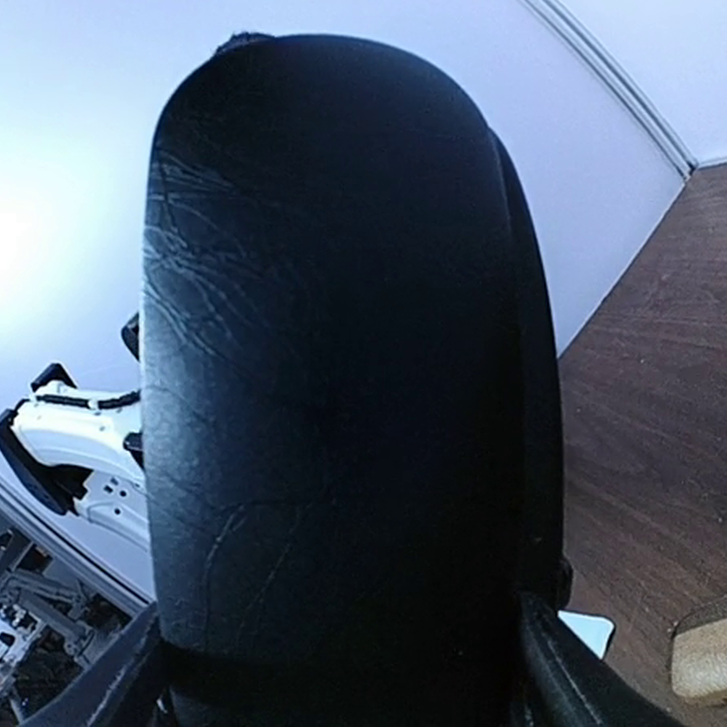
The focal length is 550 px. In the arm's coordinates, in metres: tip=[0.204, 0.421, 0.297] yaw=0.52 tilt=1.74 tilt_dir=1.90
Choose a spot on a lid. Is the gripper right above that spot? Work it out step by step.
Lid: at (343, 372)
Where the gripper would land: below the picture
Gap right in the picture: about 0.038 m
Gap up in the picture: about -0.007 m (as if seen from straight overhead; perspective puts the point's pixel above the landing spot)
Picture right, in the arm's axes = (cos(yaw), sin(yaw)) = (cos(0.52), sin(0.52)) = (0.868, 0.497)
Picture up, in the arm's axes = (-sin(yaw), cos(yaw)) = (-0.497, 0.868)
Move = gap right * picture right + gap up * picture up = 0.038 * (0.868, 0.497) + (-0.007) * (-0.497, 0.868) = (0.036, 0.013) m
Target = tip + move = (0.204, 0.421) + (0.036, 0.013) = (0.240, 0.434) m
Length of the move = sqrt(0.036^2 + 0.013^2) = 0.038 m
Lined up (within 0.02 m)? 0.038 >= 0.02, so no
